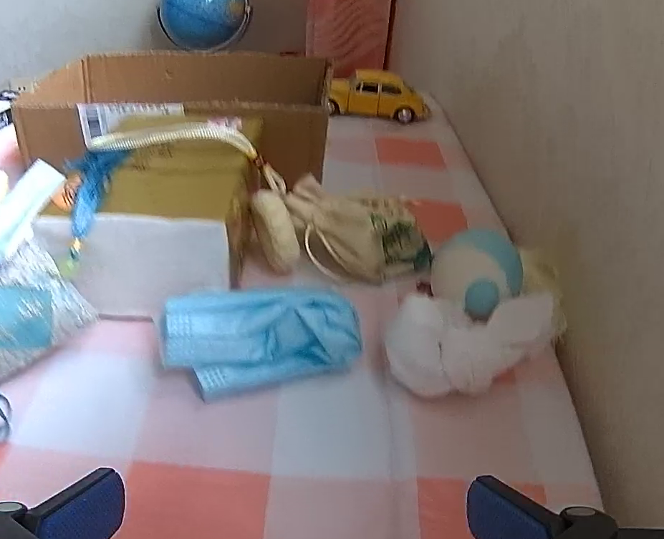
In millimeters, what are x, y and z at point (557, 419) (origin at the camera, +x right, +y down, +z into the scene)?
(106, 66, 226)

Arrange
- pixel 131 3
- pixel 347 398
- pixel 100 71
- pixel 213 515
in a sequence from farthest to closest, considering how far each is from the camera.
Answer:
pixel 131 3
pixel 100 71
pixel 347 398
pixel 213 515

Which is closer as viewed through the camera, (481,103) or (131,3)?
(481,103)

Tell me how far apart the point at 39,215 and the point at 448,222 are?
0.25 metres

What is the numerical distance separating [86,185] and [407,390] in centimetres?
17.5

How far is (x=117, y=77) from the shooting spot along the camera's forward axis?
17.37 inches

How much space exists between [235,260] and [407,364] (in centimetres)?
9.4

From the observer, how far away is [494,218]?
1.215 ft

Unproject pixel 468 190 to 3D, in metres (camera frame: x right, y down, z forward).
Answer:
(0.105, -0.062, 0.400)

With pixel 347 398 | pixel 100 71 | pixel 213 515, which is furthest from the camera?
pixel 100 71

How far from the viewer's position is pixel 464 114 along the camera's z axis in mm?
485

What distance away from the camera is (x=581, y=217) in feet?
0.88

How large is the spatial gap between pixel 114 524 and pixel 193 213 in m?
0.15

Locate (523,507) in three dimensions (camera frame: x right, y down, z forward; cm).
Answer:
(4.1, 4.9, 9.9)

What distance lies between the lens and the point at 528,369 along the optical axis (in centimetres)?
25.0

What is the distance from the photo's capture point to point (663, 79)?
0.630 ft

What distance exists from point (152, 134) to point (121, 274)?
0.320 ft

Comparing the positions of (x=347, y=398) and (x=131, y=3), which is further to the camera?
(x=131, y=3)

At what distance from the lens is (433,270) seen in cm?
27.0

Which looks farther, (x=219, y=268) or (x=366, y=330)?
(x=366, y=330)

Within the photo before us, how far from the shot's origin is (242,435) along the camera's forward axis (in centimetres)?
20.4

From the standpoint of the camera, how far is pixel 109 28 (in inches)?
48.53

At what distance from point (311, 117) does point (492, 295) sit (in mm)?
167
